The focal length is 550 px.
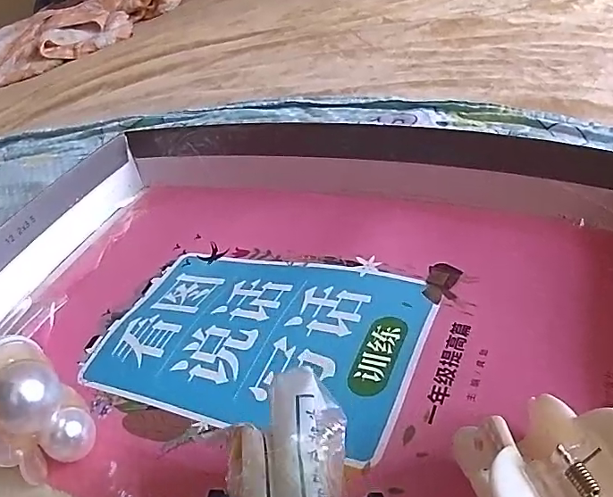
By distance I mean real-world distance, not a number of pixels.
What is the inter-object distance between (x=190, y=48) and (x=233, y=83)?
0.692 ft

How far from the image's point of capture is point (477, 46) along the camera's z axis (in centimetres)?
47.2

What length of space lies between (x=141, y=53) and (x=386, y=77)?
420mm

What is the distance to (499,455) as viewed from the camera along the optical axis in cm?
10.3

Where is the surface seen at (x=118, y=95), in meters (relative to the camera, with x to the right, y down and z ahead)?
(-0.192, -0.168, 0.538)

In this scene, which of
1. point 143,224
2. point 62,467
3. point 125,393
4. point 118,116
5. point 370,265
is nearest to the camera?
point 62,467

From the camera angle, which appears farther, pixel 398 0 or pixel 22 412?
pixel 398 0

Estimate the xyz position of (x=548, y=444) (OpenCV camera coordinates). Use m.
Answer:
(0.053, 0.040, 0.105)

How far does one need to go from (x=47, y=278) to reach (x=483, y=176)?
219mm

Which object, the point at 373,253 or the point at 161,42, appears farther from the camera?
the point at 161,42

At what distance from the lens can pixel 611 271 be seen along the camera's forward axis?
0.20 metres

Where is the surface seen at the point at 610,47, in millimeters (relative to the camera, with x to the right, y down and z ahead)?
(299, -219, 467)

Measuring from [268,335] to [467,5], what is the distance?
1.964 ft

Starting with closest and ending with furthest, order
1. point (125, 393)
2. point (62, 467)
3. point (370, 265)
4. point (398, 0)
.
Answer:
point (62, 467), point (125, 393), point (370, 265), point (398, 0)

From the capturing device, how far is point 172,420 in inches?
6.72

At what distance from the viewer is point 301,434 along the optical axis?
0.11 meters

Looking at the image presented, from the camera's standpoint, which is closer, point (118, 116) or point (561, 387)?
point (561, 387)

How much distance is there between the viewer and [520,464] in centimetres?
10.2

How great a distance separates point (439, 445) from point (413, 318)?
0.174 feet

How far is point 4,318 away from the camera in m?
0.24

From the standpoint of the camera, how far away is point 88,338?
0.699ft

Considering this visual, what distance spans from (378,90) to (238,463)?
33.4 centimetres

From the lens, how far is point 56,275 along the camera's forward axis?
0.26m
